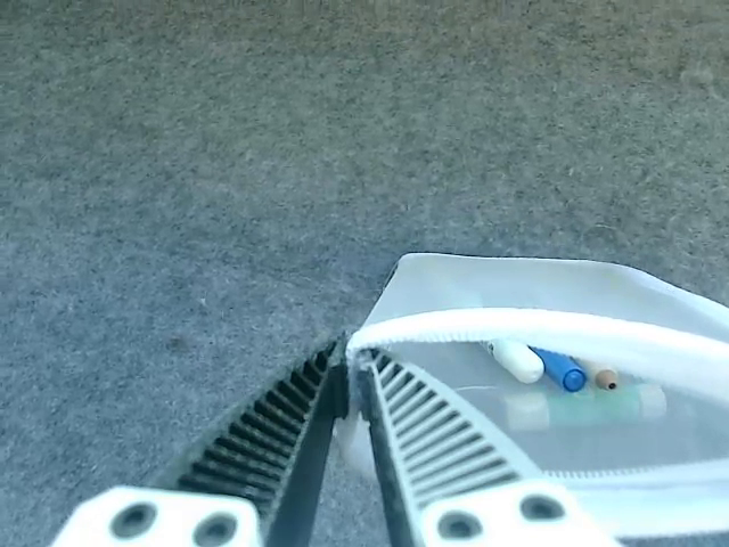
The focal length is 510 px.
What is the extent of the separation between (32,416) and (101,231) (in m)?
0.106

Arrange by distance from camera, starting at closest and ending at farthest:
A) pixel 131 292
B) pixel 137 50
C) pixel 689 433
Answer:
pixel 689 433
pixel 131 292
pixel 137 50

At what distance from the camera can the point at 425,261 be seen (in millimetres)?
288

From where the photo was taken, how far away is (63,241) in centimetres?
29.8

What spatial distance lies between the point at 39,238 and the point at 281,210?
141 mm

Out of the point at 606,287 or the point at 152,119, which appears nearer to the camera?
the point at 606,287

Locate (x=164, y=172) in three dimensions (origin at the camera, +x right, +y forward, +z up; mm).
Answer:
(-120, 308, 64)

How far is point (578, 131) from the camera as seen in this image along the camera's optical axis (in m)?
0.308

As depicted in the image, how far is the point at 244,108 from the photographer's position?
1.046ft

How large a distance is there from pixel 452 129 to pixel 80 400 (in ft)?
0.849

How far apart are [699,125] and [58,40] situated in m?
0.407

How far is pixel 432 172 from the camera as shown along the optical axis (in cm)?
30.4

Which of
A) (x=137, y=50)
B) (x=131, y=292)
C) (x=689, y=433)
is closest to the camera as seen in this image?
(x=689, y=433)

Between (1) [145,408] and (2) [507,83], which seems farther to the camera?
(2) [507,83]

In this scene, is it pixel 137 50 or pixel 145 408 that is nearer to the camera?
pixel 145 408

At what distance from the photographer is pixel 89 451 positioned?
26.6cm

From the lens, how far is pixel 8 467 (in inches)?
10.41

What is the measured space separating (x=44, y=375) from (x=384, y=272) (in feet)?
0.628

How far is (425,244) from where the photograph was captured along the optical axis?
0.292m

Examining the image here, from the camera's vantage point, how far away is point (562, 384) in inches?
9.87

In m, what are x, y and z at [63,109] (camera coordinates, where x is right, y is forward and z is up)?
(-0.189, 0.322, 0.107)

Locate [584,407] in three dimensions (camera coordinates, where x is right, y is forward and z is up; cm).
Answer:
(10.6, 25.0, -6.2)

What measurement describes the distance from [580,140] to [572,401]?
15.5 centimetres
